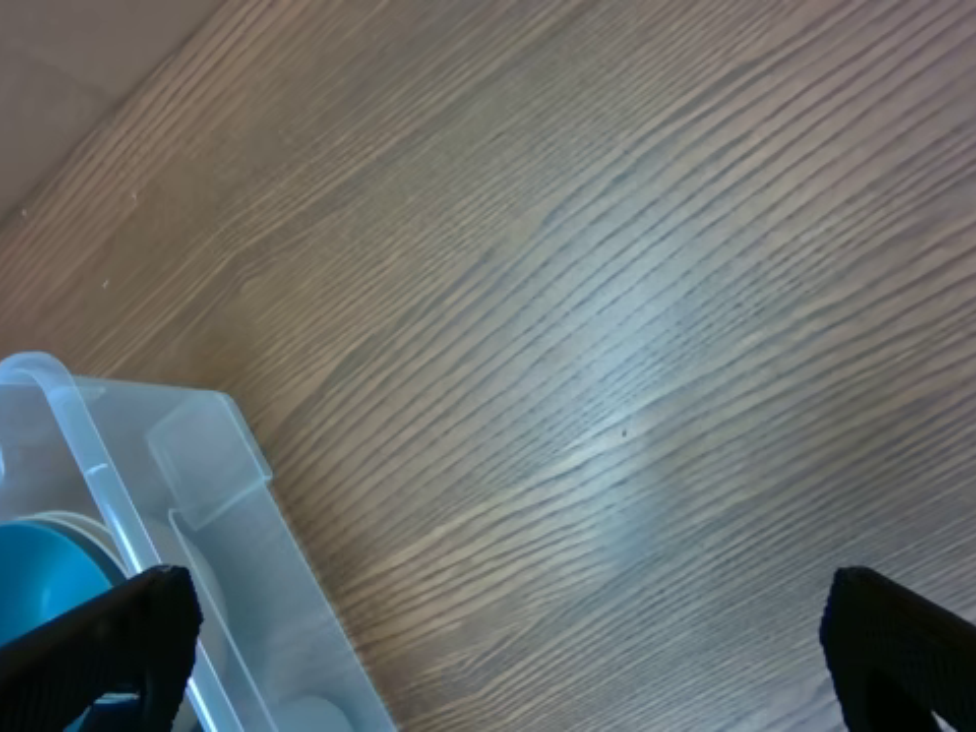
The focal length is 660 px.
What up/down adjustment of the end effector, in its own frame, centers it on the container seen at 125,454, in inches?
4.2 inches down
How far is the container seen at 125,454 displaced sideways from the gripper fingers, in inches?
7.4 inches left
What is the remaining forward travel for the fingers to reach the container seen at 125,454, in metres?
around 0.205 metres
